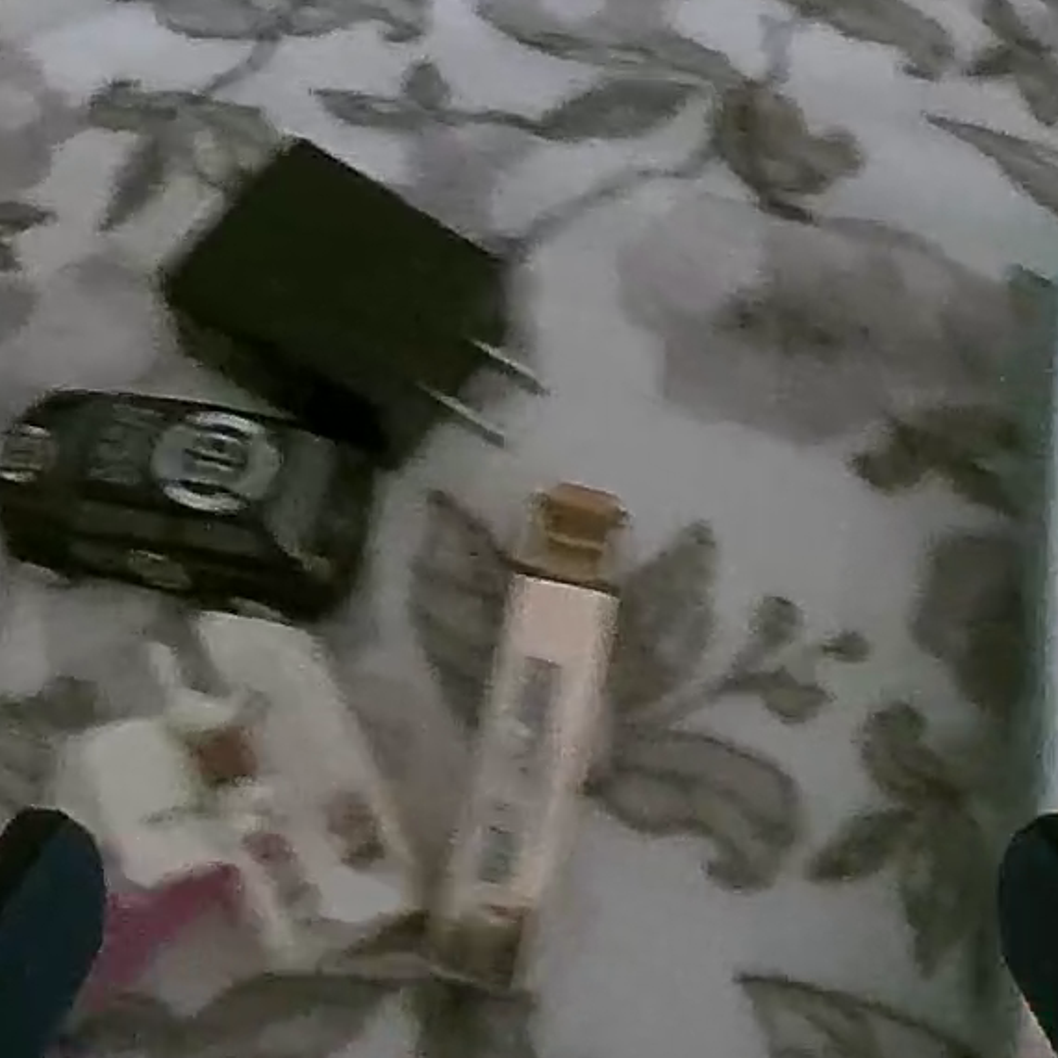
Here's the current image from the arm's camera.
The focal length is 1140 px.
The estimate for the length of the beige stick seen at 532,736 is 8cm.
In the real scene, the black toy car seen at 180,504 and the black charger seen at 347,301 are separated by 5cm, point to point.
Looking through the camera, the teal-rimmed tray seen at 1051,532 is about 17cm away.
